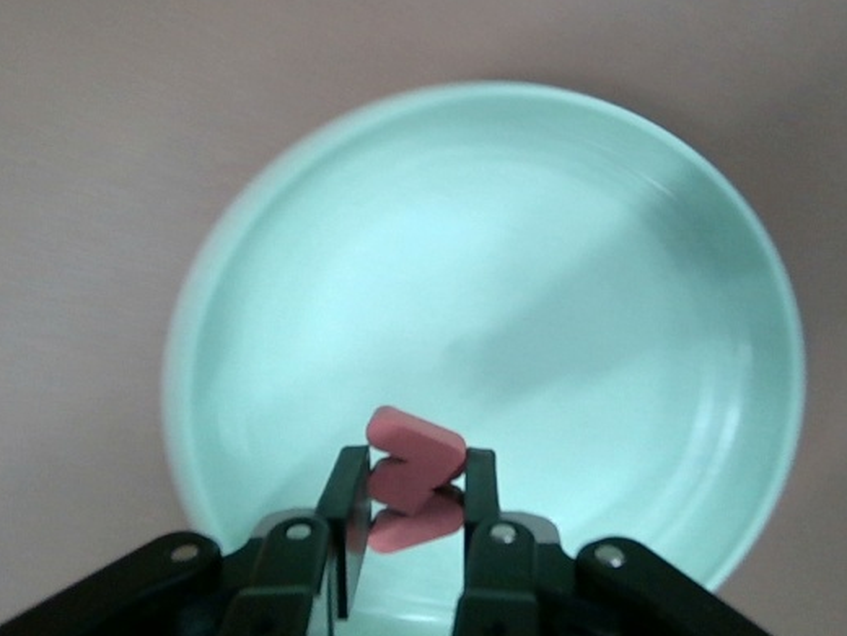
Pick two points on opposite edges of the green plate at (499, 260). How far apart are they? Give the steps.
True span ≈ 20.8 cm
Edges: (180, 302), (802, 348)
Apparent span = sqrt((802 - 180)^2 + (348 - 302)^2) = 624 px
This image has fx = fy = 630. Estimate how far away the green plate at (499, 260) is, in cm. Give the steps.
Distance from the camera = focal length * true span / apparent span = 630 * 20.8 / 624 = 21.0 cm
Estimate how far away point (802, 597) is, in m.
0.247
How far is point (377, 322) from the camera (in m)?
0.213
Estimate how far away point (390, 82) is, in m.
0.207
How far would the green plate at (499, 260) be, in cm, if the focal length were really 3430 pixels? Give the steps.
Distance from the camera = focal length * true span / apparent span = 3430 * 20.8 / 624 = 114.3 cm
